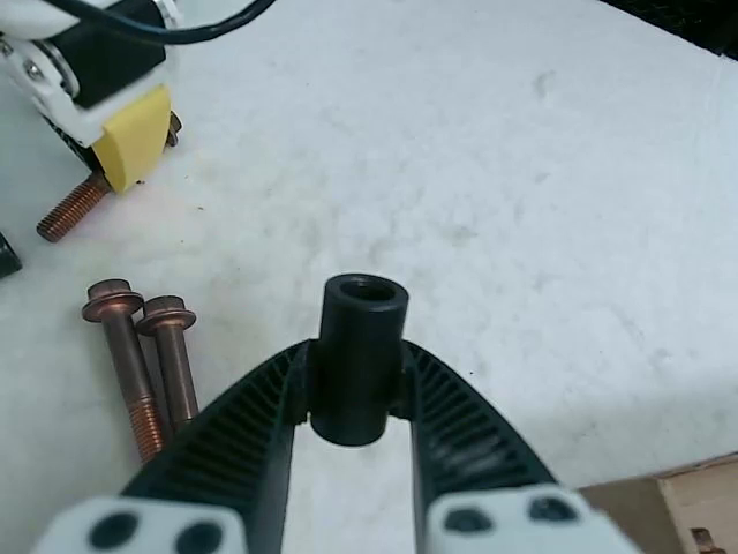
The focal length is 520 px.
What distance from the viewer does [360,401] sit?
0.406ft

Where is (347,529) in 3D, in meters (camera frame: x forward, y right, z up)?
(0.179, -0.011, -0.086)

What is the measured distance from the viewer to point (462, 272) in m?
0.24

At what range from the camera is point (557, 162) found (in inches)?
11.34

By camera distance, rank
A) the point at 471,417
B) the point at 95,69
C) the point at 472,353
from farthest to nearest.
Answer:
the point at 472,353 → the point at 95,69 → the point at 471,417

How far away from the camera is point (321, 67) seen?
11.43 inches

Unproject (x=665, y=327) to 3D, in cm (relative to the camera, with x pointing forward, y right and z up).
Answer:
(24.8, 13.6, -2.4)

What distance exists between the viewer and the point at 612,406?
222 millimetres

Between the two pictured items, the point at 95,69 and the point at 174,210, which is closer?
the point at 95,69

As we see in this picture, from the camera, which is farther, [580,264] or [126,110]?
[580,264]

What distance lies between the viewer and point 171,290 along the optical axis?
0.21m

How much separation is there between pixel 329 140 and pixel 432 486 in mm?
211

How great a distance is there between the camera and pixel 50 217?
204 mm

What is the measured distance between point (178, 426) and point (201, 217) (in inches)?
3.70

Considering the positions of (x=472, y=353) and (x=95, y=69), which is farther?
(x=472, y=353)

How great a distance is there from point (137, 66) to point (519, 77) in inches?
8.95

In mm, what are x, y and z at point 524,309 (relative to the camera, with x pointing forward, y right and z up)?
(237, 66, -15)

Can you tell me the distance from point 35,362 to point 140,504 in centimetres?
14.3

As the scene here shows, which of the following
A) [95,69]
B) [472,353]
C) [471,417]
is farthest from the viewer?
[472,353]

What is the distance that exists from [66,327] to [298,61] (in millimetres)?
182

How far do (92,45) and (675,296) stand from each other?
26.5 centimetres

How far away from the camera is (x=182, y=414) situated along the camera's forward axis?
17.6cm

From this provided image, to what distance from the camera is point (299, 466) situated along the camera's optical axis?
186mm
